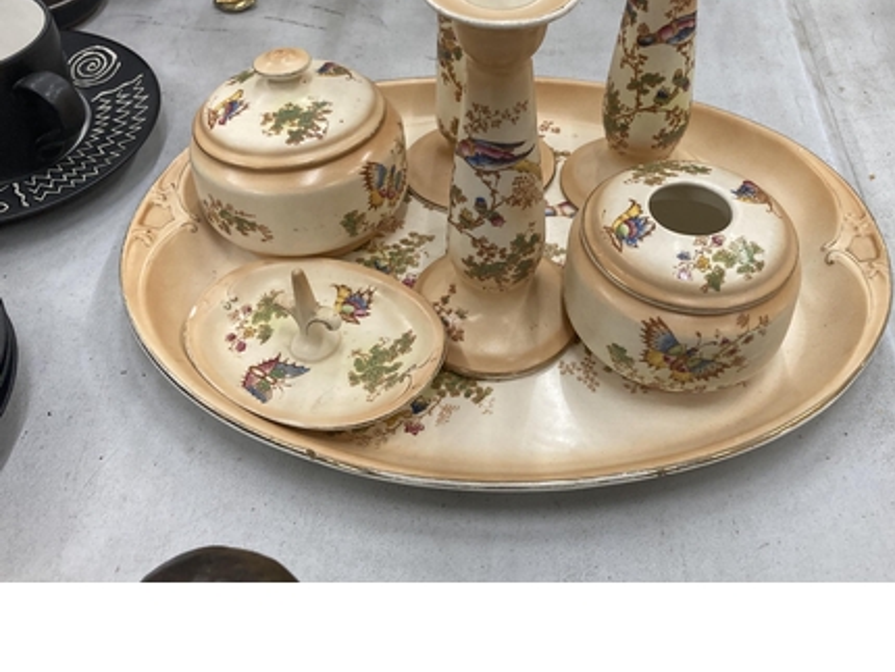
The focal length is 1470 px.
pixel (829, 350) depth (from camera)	60.1 cm
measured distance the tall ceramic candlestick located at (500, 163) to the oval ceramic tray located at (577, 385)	9.9 cm
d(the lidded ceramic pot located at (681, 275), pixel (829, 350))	9.5 cm
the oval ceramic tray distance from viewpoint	58.9 cm
